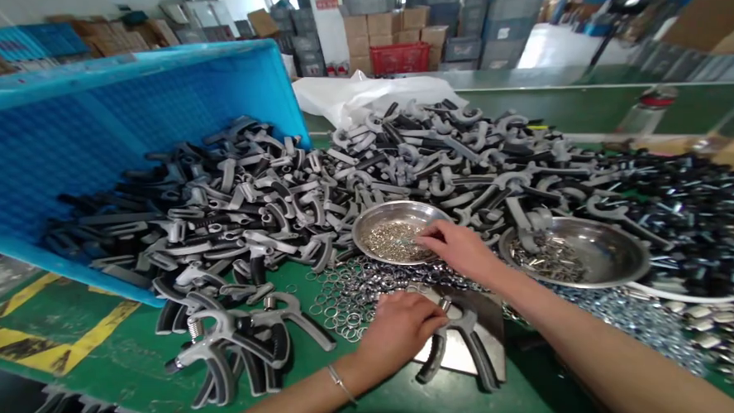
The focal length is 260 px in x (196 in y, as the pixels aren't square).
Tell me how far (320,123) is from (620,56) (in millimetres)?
2045

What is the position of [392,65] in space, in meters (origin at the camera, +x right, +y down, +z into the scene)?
(0.310, -2.216, 3.268)

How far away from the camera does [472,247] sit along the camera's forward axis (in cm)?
33.8

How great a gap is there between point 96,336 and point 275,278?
0.31 m

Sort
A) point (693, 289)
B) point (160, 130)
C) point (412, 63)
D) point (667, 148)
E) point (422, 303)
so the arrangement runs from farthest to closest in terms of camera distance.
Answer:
point (412, 63)
point (667, 148)
point (160, 130)
point (693, 289)
point (422, 303)

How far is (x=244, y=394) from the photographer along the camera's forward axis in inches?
12.73

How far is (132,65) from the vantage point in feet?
1.17

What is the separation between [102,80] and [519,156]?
71.0cm

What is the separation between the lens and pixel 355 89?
991 mm

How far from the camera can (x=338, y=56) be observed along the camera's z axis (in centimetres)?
386.2

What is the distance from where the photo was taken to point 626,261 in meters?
0.36

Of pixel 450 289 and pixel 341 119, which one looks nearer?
pixel 450 289

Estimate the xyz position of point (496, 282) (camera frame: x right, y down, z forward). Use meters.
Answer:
(0.152, 0.119, 0.290)

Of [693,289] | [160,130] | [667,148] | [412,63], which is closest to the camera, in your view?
[693,289]

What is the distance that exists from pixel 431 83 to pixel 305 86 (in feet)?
1.71

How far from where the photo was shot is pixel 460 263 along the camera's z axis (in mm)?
324

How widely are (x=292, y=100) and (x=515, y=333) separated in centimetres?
76.5

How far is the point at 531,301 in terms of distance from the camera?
10.36 inches

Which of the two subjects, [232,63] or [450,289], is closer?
[450,289]

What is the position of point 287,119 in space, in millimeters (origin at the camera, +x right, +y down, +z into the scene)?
(-206, -296, 701)

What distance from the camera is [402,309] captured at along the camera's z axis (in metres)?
0.31

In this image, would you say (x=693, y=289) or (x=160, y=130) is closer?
(x=693, y=289)

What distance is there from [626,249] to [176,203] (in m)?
0.78
